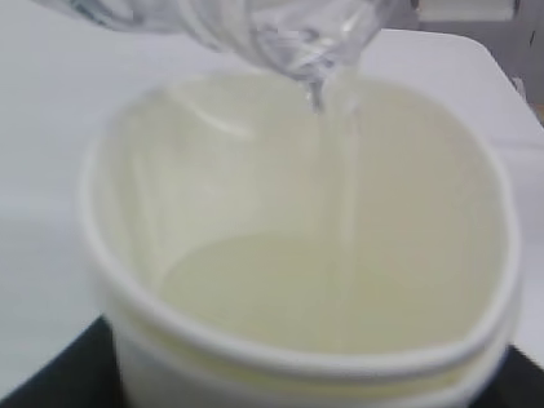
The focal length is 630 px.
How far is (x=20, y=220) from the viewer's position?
293 mm

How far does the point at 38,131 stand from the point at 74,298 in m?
0.135

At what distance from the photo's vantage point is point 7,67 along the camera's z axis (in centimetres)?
41.1

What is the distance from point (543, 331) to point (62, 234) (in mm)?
210

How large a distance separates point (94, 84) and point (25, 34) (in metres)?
0.093

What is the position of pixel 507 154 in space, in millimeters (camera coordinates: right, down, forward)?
(142, -30, 382)

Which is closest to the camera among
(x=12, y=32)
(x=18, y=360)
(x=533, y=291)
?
(x=18, y=360)

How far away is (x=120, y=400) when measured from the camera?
0.099 meters

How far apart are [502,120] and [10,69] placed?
322 millimetres

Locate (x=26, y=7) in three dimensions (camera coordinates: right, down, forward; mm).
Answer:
(-191, -154, 494)

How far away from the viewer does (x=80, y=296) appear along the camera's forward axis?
259 mm

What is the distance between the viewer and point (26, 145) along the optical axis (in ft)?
1.122

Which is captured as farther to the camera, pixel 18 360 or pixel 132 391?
pixel 18 360

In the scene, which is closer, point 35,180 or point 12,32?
point 35,180

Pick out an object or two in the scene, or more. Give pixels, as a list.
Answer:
- cup (303, 404)

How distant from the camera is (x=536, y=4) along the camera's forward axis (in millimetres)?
1646

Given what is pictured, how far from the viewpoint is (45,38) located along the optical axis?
45.3cm

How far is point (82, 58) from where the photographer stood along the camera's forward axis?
43.2 centimetres
